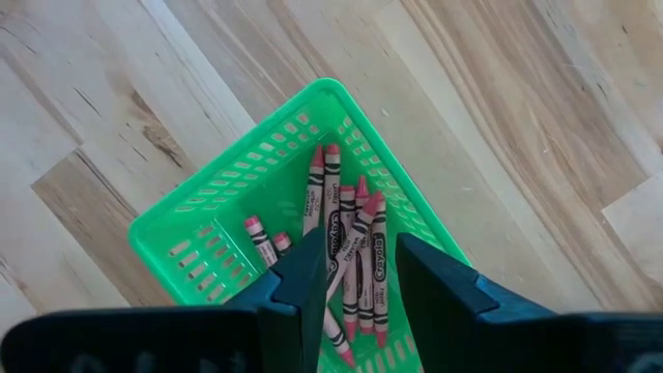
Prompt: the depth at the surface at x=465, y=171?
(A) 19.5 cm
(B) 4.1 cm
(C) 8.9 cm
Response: (A)

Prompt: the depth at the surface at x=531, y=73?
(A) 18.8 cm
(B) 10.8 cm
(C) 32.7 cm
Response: (A)

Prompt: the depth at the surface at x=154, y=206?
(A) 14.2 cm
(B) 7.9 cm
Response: (A)

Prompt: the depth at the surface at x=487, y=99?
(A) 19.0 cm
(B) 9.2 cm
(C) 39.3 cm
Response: (A)

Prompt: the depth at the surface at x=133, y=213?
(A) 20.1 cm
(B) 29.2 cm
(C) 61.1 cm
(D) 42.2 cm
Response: (A)

